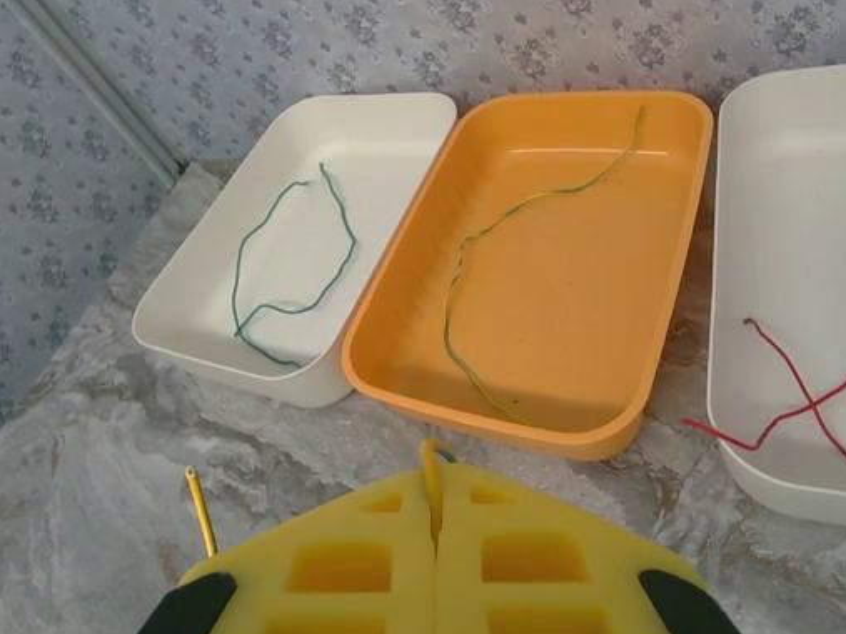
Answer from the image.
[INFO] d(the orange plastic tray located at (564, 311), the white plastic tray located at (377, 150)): 345mm
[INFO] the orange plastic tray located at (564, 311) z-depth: 563mm
